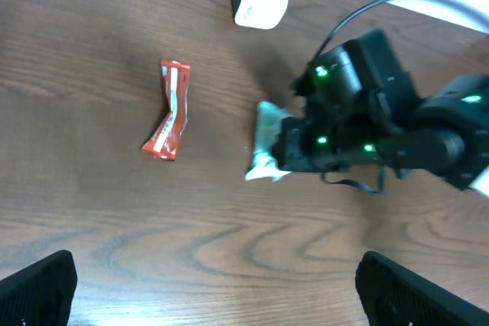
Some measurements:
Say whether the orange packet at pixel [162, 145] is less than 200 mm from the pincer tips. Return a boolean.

false

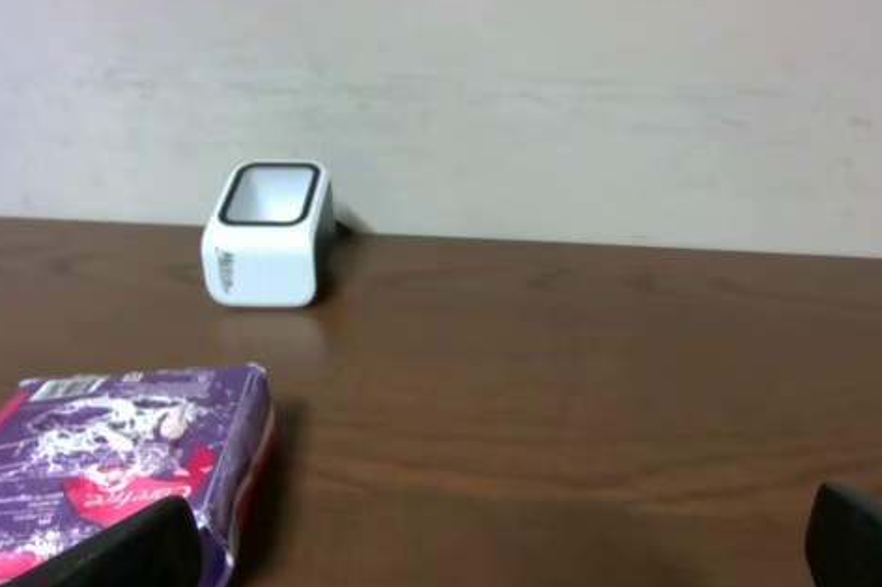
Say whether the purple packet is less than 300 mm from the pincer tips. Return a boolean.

true

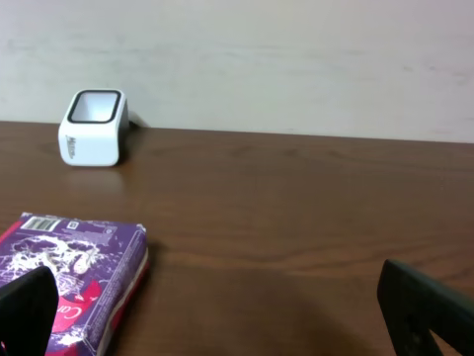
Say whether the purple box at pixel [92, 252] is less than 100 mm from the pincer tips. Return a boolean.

false

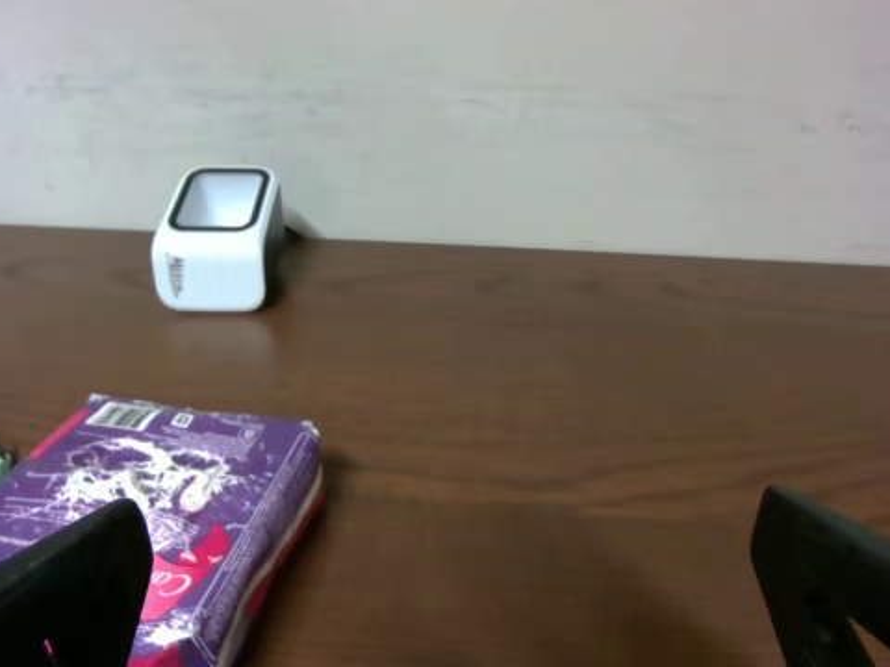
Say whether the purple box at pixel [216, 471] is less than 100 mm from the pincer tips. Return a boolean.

false

